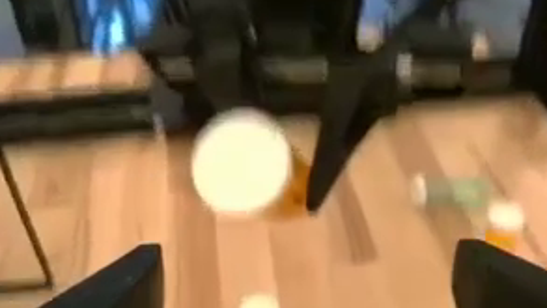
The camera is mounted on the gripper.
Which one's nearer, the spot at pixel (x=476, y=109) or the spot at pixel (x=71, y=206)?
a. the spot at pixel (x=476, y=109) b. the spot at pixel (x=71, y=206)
b
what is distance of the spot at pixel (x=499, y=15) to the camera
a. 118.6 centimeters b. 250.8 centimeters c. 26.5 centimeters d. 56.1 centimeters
b
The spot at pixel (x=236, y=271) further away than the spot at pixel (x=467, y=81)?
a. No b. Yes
a
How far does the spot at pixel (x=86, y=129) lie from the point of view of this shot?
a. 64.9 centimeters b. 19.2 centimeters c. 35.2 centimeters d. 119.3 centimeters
a
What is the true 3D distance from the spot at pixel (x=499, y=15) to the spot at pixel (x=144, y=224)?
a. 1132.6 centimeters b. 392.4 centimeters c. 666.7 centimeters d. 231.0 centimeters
d
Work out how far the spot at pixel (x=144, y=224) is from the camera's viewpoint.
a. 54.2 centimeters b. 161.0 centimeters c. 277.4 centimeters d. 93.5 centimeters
a
